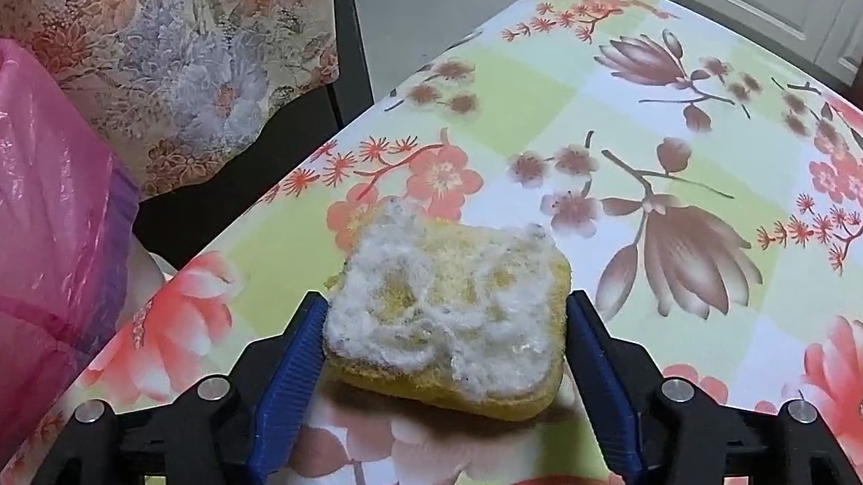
Query: Does the yellow sponge seen at (450, 322) stretch wider than 10 centimeters?
Result: No
